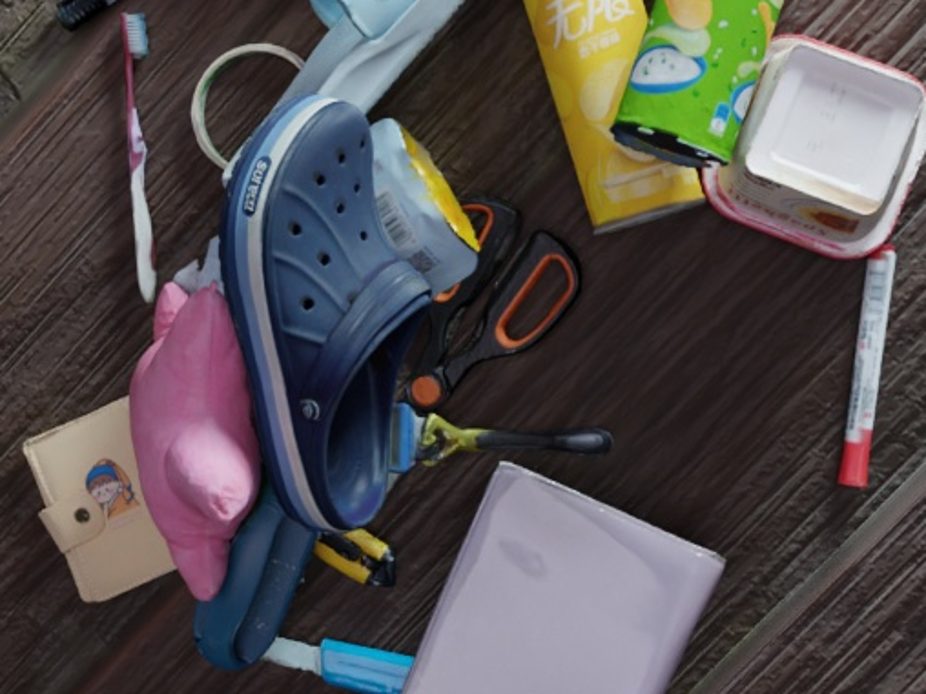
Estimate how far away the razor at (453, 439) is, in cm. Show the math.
Edge pixels: (393, 422), (610, 449)
Actual span across the view ≈ 13.4 cm
Span in pixels = √((610 − 393)² + (449 − 422)²) = 219 px
Focal length ≈ 1670 px
Depth = focal length × actual span ÷ span in pixels = 1670 × 13.4 ÷ 219 = 102.2 cm
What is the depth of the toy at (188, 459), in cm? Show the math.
Edge pixels: (172, 282), (216, 594)
Actual span across the view ≈ 18.2 cm
Span in pixels = √((216 − 172)² + (594 − 282)²) = 315 px
Depth = focal length × actual span ÷ span in pixels = 1670 × 18.2 ÷ 315 = 96.5 cm
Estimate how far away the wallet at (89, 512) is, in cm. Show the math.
Edge pixels: (73, 419), (121, 595)
Actual span across the view ≈ 11.7 cm
Span in pixels = √((121 − 73)² + (595 − 419)²) = 182 px
Depth = focal length × actual span ÷ span in pixels = 1670 × 11.7 ÷ 182 = 107.4 cm
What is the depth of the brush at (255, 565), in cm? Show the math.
Edge pixels: (294, 519), (212, 666)
Actual span across the view ≈ 10.2 cm
Span in pixels = √((294 − 212)² + (666 − 519)²) = 168 px
Depth = focal length × actual span ÷ span in pixels = 1670 × 10.2 ÷ 168 = 101.4 cm
